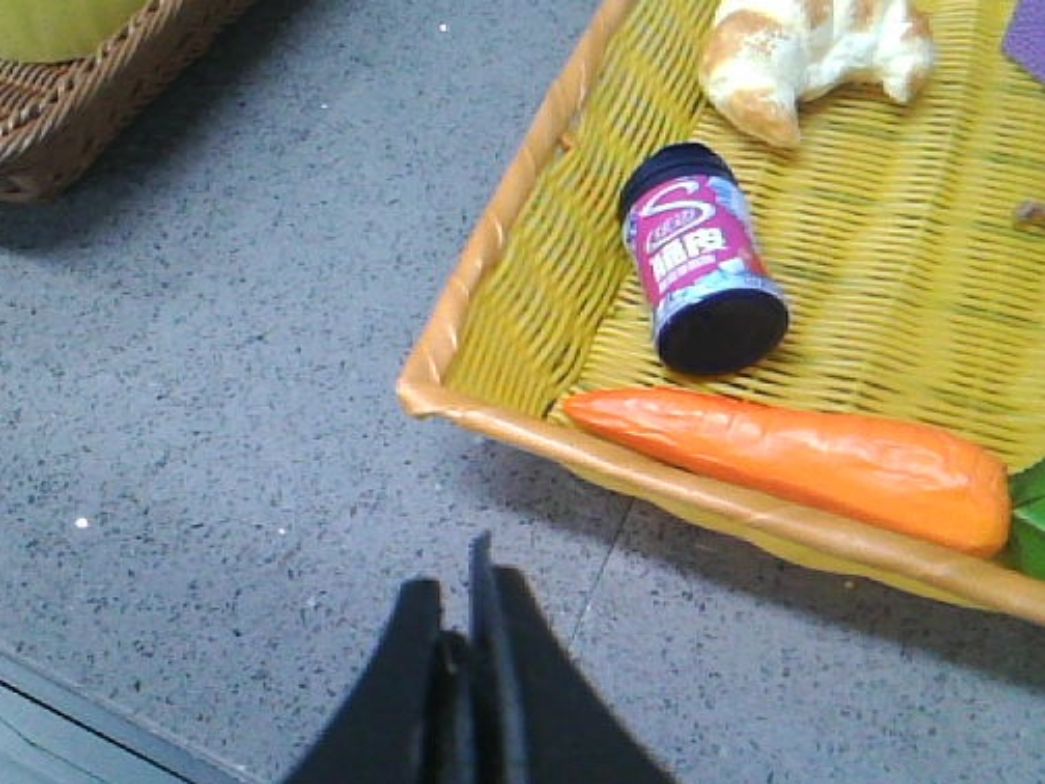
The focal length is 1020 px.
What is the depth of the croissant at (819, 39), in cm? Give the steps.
Physical size ≈ 9.5 cm
Opposite edges: (703, 86), (911, 3)
Size in pixels = √((911 - 703)² + (86 - 3)²) = 224 px
Distance from the camera = focal length · physical size / size in pixels = 1020 · 9.5 / 224 = 43.3 cm
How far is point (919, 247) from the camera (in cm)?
41.9
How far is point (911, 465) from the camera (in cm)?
31.4
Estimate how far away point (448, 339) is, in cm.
32.7
